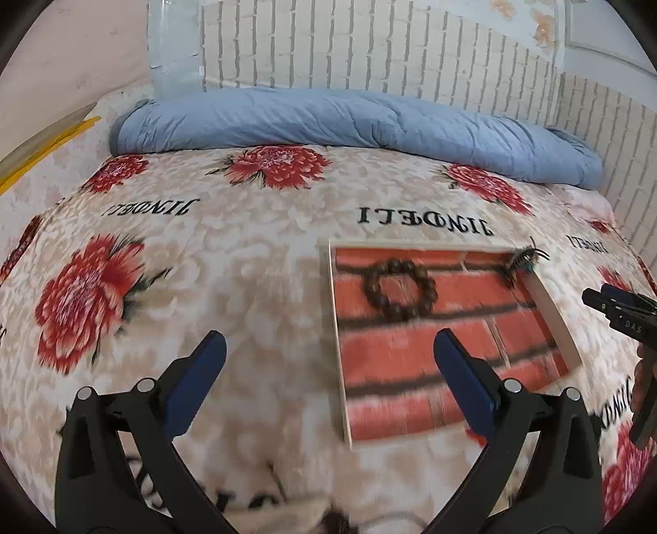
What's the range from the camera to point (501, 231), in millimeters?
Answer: about 441 mm
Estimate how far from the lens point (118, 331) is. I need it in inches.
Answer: about 8.8 in
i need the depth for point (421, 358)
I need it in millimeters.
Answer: about 242 mm
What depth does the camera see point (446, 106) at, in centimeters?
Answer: about 76.0 cm
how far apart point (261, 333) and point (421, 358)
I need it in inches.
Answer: about 6.7 in
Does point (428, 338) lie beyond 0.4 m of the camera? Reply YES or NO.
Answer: NO
